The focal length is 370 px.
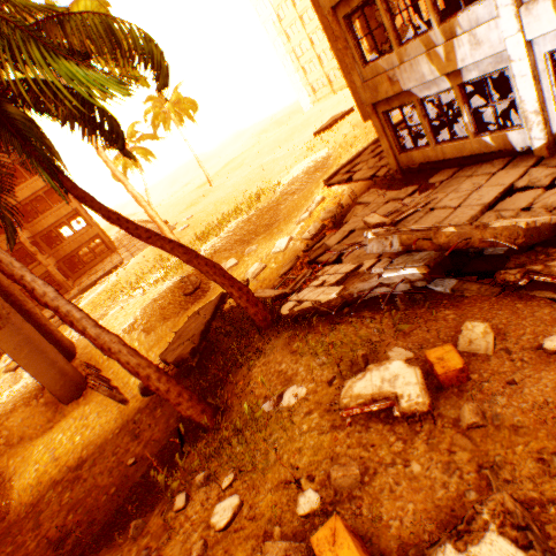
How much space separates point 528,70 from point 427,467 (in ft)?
29.0

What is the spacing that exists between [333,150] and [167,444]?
21077 millimetres

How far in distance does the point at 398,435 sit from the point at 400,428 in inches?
3.9

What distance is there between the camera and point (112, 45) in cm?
823

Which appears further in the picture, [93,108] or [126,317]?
[126,317]

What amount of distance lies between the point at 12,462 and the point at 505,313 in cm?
1781

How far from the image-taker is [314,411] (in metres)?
5.32

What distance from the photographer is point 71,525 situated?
28.6ft

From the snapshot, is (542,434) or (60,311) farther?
(60,311)

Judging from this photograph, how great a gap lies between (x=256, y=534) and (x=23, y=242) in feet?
110

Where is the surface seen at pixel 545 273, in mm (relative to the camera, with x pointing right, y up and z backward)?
(4067, 60, -5728)

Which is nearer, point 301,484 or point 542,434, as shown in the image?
point 542,434

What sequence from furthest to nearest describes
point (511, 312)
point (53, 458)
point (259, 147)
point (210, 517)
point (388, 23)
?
point (259, 147) > point (53, 458) > point (388, 23) > point (511, 312) > point (210, 517)

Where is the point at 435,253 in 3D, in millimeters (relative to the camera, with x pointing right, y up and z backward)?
(2806, 420, -6664)

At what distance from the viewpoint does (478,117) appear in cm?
1321

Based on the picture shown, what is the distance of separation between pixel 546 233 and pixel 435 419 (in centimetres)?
345

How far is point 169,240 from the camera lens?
8.98m

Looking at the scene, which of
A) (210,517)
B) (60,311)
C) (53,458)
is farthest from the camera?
(53,458)

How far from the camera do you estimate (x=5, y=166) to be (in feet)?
31.6

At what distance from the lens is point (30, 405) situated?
16560mm

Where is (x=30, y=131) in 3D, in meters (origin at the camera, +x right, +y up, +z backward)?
(-4.78, 2.81, -7.08)

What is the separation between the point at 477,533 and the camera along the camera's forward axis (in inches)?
112

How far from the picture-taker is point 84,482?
33.7 ft
